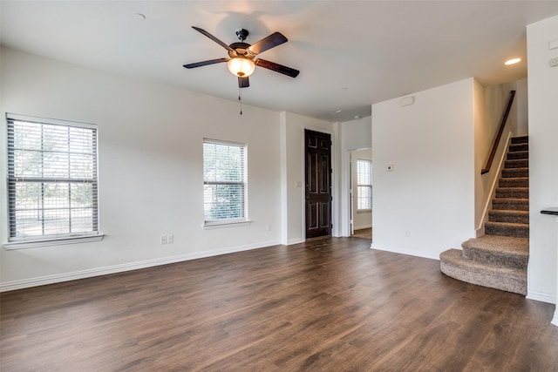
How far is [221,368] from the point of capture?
1.75 meters

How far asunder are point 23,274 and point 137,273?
3.91 feet

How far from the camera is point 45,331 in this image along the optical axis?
222 centimetres

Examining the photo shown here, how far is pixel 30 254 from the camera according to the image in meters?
3.17

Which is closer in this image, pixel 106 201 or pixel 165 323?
pixel 165 323

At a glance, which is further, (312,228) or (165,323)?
(312,228)

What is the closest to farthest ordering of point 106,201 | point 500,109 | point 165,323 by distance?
point 165,323 < point 106,201 < point 500,109

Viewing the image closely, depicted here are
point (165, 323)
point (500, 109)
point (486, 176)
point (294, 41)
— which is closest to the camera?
point (165, 323)

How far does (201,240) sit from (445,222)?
3.94 m

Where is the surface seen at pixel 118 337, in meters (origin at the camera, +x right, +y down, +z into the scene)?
(-1.27, 1.19, 2.12)

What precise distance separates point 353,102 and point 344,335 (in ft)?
13.3

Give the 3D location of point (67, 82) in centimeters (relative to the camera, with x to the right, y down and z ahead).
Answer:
(-270, -132, 343)

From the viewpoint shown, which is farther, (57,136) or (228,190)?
(228,190)

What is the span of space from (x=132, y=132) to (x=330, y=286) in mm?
3433

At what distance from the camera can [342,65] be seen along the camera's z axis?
3.50 meters

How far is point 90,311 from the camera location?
2578mm

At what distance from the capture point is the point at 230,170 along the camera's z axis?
16.4ft

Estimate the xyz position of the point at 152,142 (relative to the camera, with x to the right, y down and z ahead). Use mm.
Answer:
(-1918, -659, 4062)

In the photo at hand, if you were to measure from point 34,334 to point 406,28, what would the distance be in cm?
431

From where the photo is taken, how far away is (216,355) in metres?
1.88

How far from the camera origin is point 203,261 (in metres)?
4.29

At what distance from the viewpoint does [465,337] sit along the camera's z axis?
6.82 ft

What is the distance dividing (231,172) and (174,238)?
151 cm
